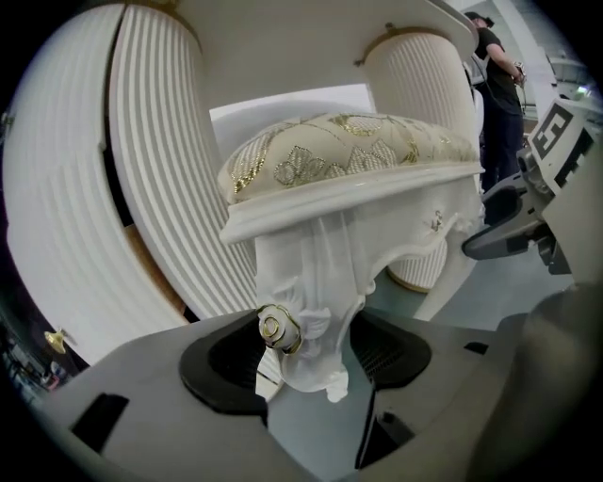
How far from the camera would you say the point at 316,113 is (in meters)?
0.439

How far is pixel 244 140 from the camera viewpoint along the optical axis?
1.403ft

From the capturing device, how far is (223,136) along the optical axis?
0.402m
